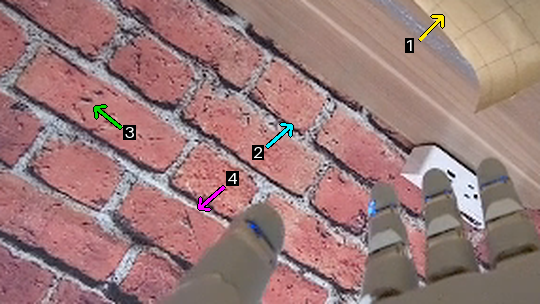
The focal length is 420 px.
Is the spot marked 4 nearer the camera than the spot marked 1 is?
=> nope
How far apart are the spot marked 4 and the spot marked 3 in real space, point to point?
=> 16 cm
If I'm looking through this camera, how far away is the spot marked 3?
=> 57 cm
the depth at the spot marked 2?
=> 58 cm
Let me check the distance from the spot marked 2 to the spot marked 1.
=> 34 cm
